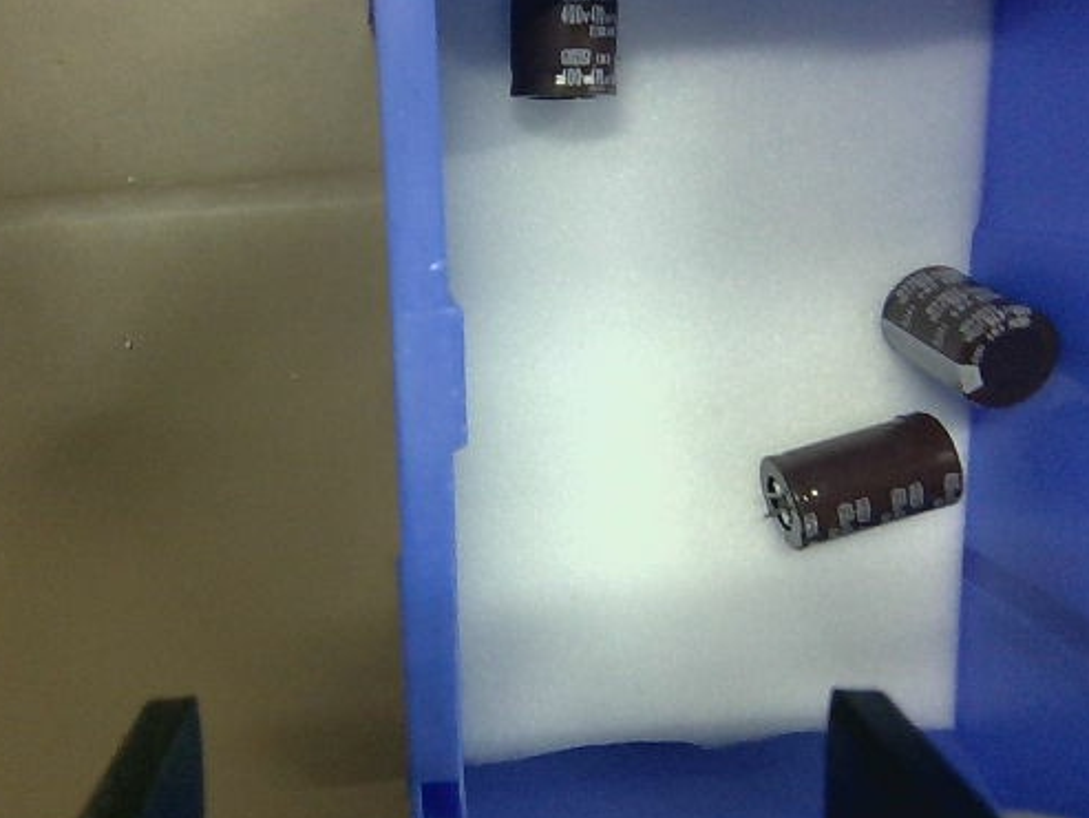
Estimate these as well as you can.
| the dark capacitor @ (897,469) range from camera | 30.0 cm |
| physical length of the dark capacitor @ (897,469) | 5.6 cm |
| grip width for the dark capacitor @ (897,469) | 2.8 cm |
